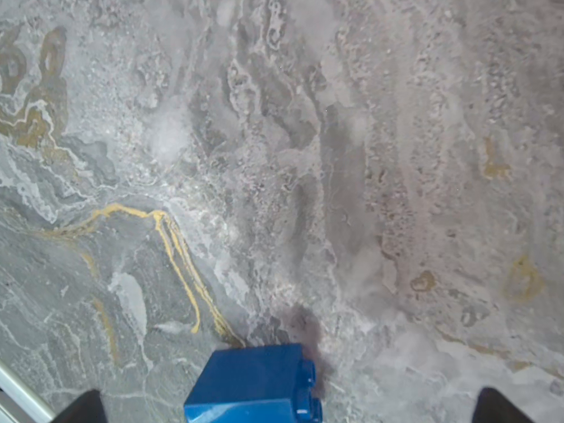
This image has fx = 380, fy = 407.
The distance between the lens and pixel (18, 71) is 6 in.
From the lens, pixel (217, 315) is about 6 in away.
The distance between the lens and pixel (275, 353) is 6 in.
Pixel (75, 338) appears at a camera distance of 7 in.
